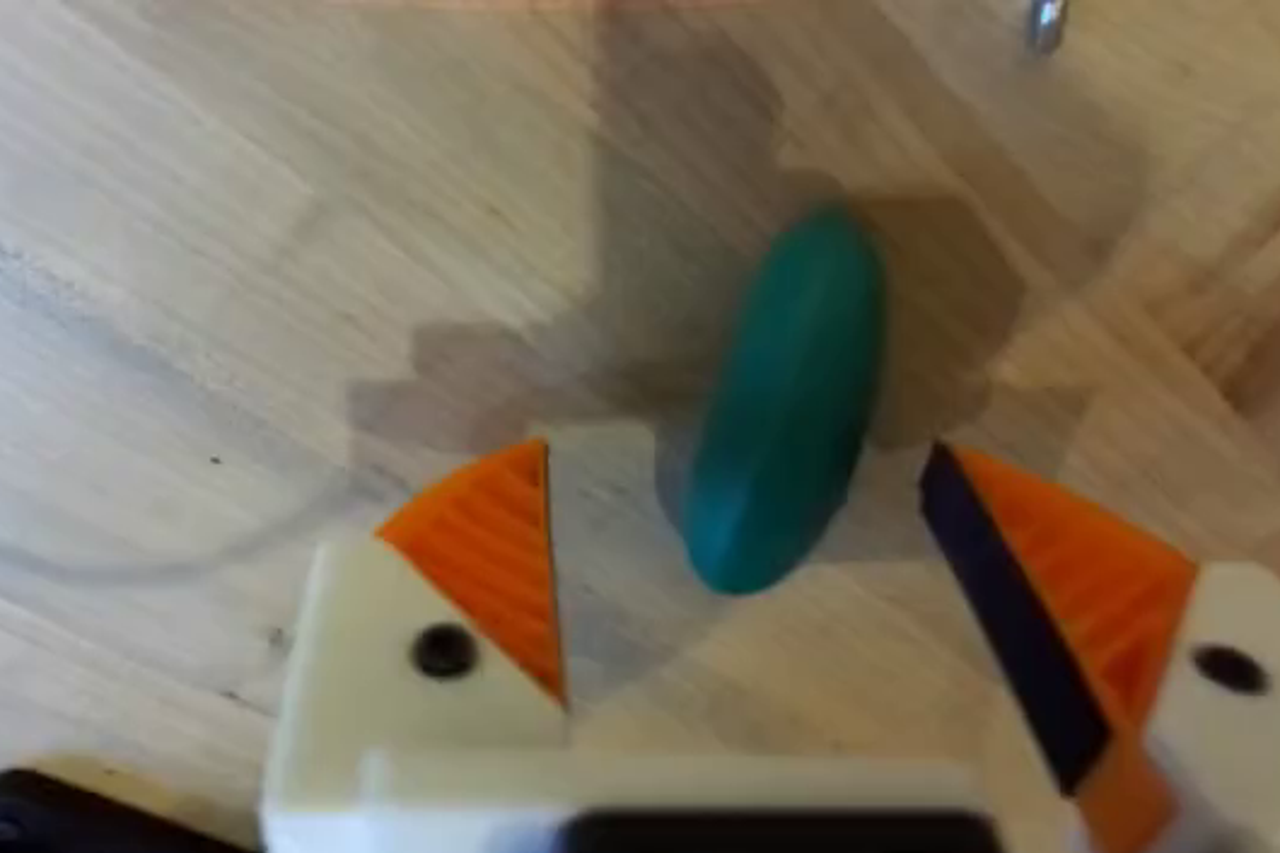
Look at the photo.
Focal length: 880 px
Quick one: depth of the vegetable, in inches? 6.6
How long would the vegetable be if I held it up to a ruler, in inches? 3.4
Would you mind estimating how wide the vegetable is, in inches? 1.2
